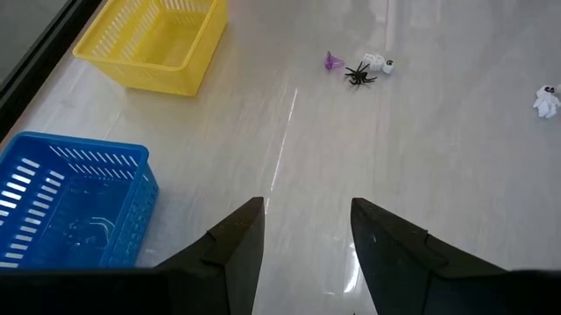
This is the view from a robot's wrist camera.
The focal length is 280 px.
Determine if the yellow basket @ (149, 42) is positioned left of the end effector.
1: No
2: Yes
2
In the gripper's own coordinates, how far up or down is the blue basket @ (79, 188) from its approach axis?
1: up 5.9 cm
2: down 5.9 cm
2
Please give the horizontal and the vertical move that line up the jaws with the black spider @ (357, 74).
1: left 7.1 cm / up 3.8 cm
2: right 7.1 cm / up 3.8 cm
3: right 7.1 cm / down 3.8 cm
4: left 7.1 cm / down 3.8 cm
2
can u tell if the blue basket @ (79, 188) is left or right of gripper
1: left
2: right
1
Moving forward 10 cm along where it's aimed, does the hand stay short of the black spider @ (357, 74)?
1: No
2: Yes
2
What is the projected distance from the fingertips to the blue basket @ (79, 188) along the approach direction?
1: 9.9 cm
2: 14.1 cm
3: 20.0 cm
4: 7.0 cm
2
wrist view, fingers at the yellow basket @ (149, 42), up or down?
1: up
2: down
1
